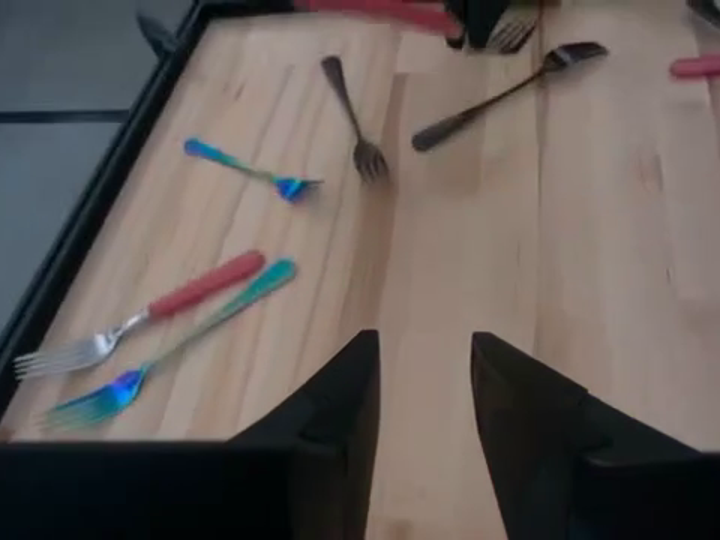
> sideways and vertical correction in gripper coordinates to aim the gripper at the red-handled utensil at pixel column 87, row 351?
9.7in left, 5.0in down.
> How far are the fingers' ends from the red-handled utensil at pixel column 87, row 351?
14.3in.
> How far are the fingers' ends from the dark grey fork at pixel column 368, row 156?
13.5in.
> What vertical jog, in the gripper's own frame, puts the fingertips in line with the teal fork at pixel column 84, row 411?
6.2in down.
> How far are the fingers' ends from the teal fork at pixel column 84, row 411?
13.5in.
